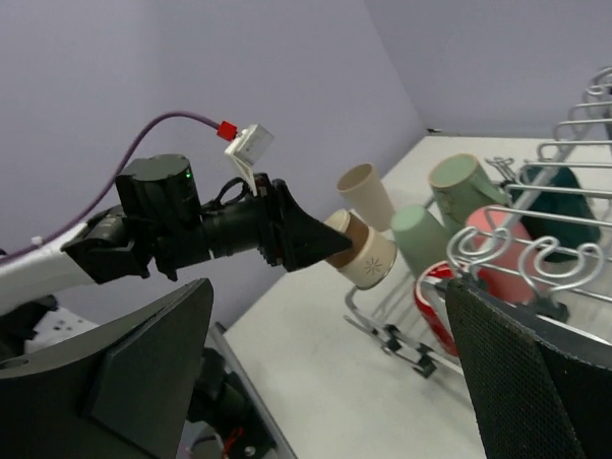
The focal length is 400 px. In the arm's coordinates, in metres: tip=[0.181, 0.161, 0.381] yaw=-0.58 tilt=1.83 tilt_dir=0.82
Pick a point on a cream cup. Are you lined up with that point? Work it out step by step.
Cream cup: pixel (363, 255)
Where the gripper would land if lowered straight down: below the image
Gap right in the image ~ -0.070 m
Gap up in the image ~ 0.259 m
Image right, in the arm's axes = (cos(yaw), sin(yaw)) = (cos(-0.58), sin(-0.58)) = (0.836, -0.548)
Image up, in the arm's axes = (-sin(yaw), cos(yaw)) = (0.548, 0.836)
Move = gap right * image right + gap up * image up = -0.070 * (0.836, -0.548) + 0.259 * (0.548, 0.836) = (0.083, 0.255) m
Goal = tip + move = (0.181, 0.161) + (0.083, 0.255) = (0.264, 0.416) m
Distance to move = sqrt(0.083**2 + 0.255**2) = 0.268 m
Lined up (within 0.02 m)? 0.268 >= 0.02, so no
